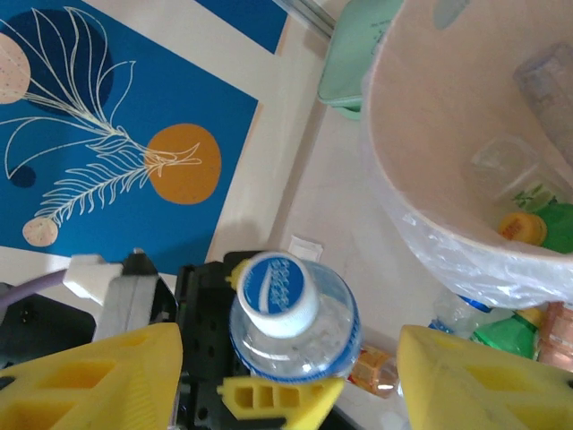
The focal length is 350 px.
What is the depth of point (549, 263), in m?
0.160
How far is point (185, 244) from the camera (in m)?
0.730
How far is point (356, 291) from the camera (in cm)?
59.7
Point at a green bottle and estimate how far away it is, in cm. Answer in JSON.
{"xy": [512, 335], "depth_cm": 38.1}
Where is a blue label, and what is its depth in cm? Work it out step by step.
Location: (273, 287)
Edges: (243, 285), (303, 285)
Span in the image = 303 - 243 = 60 px
Physical span ~ 2.3 cm
Depth = focal length * physical span / span in the image = 350 * 2.3 / 60 = 13.4 cm
